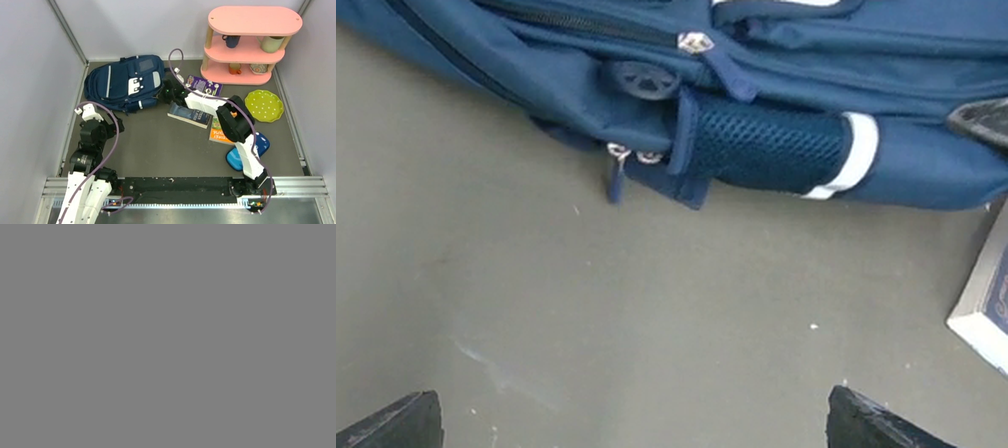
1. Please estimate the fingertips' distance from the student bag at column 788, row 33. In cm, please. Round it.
23
